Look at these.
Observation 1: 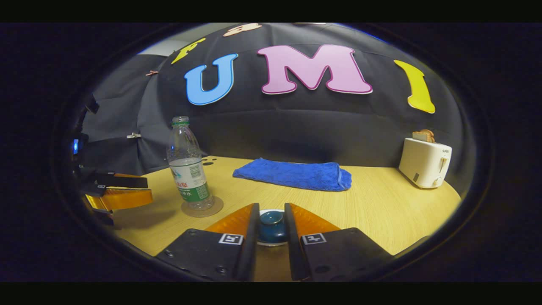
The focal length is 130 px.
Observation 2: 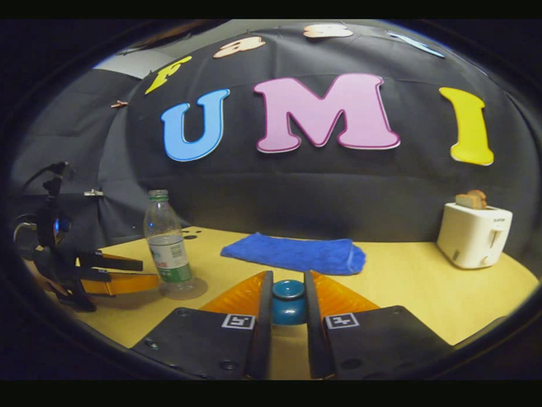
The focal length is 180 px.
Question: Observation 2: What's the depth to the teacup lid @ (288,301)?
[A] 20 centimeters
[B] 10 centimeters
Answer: B

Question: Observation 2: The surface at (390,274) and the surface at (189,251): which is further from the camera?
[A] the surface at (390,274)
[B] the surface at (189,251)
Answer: B

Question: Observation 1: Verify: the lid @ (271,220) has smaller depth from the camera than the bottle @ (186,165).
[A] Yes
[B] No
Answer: A

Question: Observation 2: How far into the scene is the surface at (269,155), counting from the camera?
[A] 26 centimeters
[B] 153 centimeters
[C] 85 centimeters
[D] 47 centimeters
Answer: D

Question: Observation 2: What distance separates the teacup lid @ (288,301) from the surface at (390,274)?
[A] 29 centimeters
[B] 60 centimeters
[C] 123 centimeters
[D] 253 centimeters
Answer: A

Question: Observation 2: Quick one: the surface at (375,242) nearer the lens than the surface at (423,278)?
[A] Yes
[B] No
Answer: B

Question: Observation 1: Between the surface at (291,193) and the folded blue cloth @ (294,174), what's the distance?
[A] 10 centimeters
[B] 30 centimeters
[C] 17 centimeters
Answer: A

